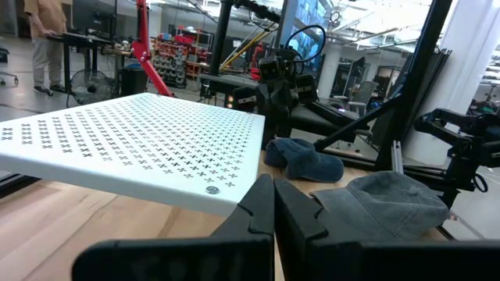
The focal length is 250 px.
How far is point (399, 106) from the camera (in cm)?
71.3
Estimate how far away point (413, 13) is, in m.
3.895
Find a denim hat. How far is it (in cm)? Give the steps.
Location: (292, 154)
Endpoints: (265, 156), (342, 163)
Size in the image = √((342 - 265)² + (163 - 156)²) = 77 px
Actual size ≈ 15.5 cm
Depth = focal length · actual size / size in the image = 250 · 15.5 / 77 = 50.3 cm
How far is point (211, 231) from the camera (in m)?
0.326
